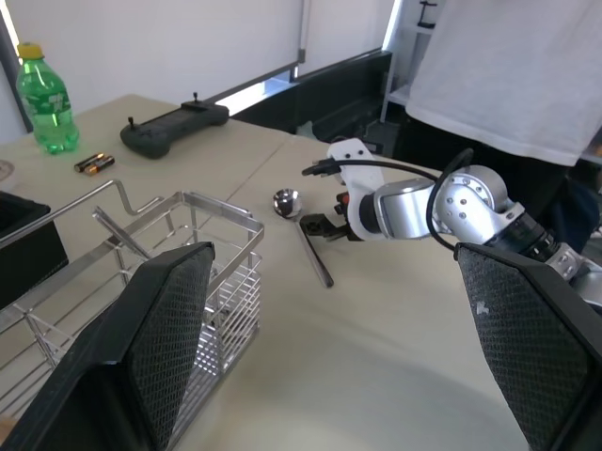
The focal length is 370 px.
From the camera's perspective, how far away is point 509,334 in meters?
0.08

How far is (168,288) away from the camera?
0.07 metres

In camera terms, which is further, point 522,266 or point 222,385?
point 222,385

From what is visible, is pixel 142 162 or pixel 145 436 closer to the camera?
pixel 145 436

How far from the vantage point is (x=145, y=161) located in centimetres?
60.5

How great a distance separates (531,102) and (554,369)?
2.643 feet

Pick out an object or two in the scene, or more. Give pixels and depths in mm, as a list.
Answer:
- white shirt (508, 66): 712 mm

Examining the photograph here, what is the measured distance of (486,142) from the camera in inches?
30.48

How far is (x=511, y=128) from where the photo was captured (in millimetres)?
750

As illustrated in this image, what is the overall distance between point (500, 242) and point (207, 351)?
0.26 meters

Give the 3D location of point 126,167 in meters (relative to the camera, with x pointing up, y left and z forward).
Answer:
(0.092, 0.273, 0.584)

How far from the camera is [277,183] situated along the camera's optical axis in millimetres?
583

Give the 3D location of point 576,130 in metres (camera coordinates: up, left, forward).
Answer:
(0.184, -0.528, 0.704)

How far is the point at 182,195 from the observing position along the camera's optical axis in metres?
0.30

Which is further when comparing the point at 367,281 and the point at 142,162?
the point at 142,162

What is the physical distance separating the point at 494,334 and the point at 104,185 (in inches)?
9.26

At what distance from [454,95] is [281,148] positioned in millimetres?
394

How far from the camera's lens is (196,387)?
30.5 cm
